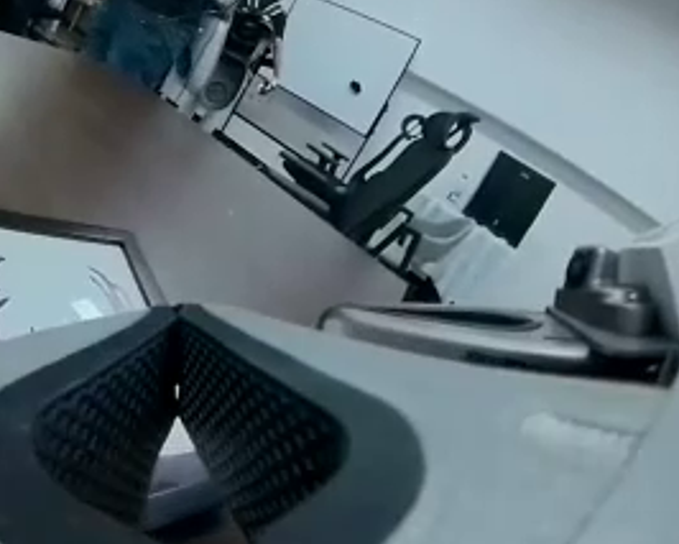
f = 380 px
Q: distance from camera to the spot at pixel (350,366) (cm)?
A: It's about 9.3 centimetres away.
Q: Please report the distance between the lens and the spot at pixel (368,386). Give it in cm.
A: The spot at pixel (368,386) sits about 8.6 centimetres away.
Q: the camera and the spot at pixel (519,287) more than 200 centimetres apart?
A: yes
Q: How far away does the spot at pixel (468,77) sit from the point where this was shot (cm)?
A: I'd estimate 283.7 centimetres.
